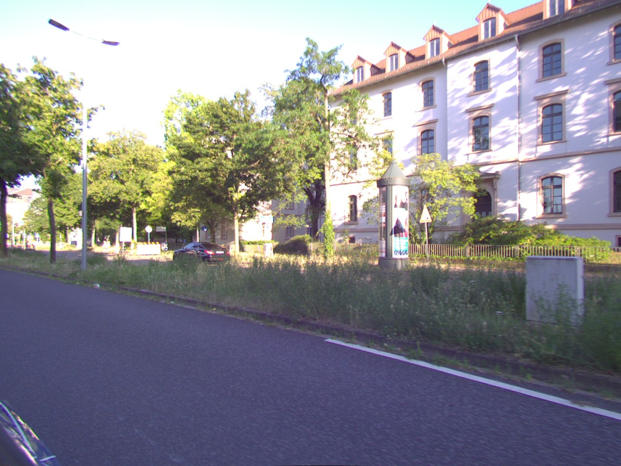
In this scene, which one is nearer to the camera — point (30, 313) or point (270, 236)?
point (30, 313)

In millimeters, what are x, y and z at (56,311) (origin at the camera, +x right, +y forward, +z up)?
(-5123, 8002, -1541)

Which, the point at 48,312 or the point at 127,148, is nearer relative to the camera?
the point at 48,312

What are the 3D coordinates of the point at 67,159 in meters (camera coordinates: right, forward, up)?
(-11.19, 18.22, 3.28)

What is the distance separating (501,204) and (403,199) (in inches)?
337

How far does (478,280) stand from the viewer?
6333mm

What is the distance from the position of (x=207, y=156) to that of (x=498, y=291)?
26.2 metres

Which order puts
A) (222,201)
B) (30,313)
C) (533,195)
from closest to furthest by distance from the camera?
(30,313)
(533,195)
(222,201)

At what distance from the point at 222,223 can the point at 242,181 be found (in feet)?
51.5

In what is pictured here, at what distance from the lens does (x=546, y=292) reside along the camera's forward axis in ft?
15.8

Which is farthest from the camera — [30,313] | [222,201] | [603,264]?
[222,201]

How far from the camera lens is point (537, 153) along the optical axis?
22.6 meters

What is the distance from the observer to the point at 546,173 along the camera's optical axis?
2222cm

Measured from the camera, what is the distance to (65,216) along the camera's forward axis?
70232 millimetres

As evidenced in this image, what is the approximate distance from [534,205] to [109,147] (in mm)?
23234

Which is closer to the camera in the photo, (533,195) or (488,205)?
(533,195)

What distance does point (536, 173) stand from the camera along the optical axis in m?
22.6

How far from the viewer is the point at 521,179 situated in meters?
23.1

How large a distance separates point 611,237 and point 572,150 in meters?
5.06

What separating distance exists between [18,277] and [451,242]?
797 inches

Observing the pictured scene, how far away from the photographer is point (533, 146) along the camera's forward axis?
74.5 feet

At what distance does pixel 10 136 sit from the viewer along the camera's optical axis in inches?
719

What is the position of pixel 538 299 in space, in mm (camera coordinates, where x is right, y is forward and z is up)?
(2942, 4910, -837)
